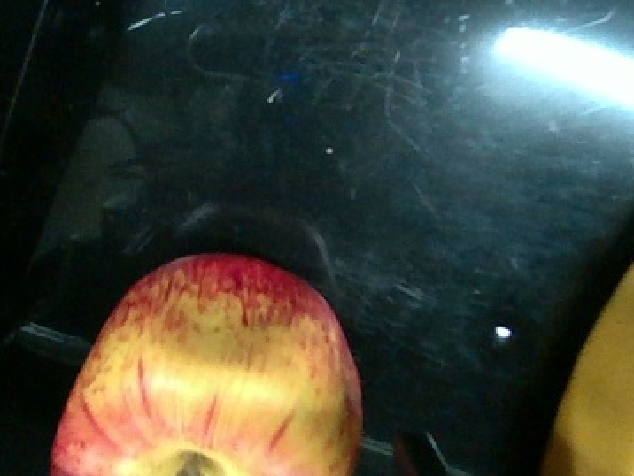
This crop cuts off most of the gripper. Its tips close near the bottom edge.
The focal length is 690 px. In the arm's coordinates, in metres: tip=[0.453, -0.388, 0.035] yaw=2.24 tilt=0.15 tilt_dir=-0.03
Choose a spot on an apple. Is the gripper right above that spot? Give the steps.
Apple: at (211, 432)
Spot straight below the gripper: (191, 470)
Gap right in the image ≈ 0.009 m
Gap up in the image ≈ 0.026 m
Image right, in the arm's axes = (cos(yaw), sin(yaw)) = (cos(2.24), sin(2.24)) = (-0.620, 0.784)
Image up, in the arm's axes = (-sin(yaw), cos(yaw)) = (-0.784, -0.620)
Move = gap right × image right + gap up × image up = 0.009 × (-0.620, 0.784) + 0.026 × (-0.784, -0.620) = (-0.026, -0.009) m
New position = tip + move = (0.453, -0.388) + (-0.026, -0.009) = (0.427, -0.397) m
Length of the move = √((-0.026)² + (-0.009)²) = 0.028 m
Lined up (within 0.02 m)? 0.028 ≥ 0.02, so no
